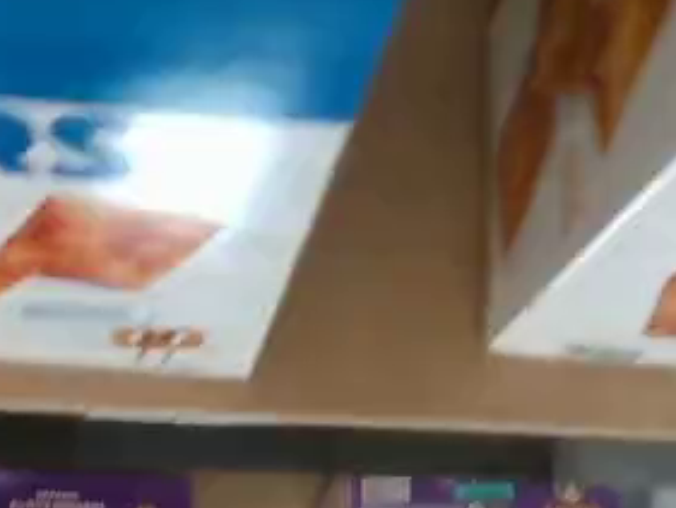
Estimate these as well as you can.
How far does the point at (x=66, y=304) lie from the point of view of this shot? 24.5 cm
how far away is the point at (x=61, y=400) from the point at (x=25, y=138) 12.5 cm
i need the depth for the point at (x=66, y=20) 15.1 cm
